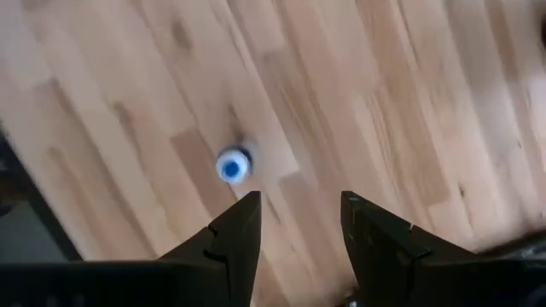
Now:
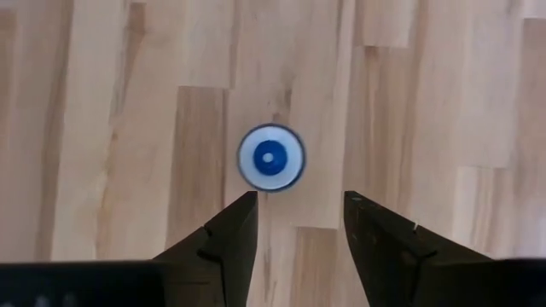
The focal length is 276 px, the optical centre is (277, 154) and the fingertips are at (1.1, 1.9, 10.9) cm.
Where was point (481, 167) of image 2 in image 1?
[366, 95]
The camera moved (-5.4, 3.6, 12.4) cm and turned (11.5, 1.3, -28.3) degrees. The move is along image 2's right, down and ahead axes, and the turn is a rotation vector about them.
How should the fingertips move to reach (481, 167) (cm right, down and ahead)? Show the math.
Match in image 1: (366, 95)
Lens distortion: small
Corrected for the turn = (366, 95) rotated by (-11.5, -1.3, 28.3) degrees = (363, 196)
Parallax in x = 363 - 481 = -118 px
Pixels from centre = 363 - 277 = 86 px
Depth = (focal length * move right - pixels from centre * move ahead) / parallax = (276 * (-5.4) - 86 * 12.4) / (-118) = (-1490.4 - 1066.4) / (-118) = -2556.8 / (-118) = 21.7 cm
Right of the camera ~ 16.3 cm
Down from the camera ~ 1.0 cm
From the fingertips = (right, down, depth) - fingertips = (16.3, 1.0, 21.7) - (1.1, 1.9, 10.9) = (15.2, -0.9, 10.8) cm
If I closed now, would that point be between the fingertips? no
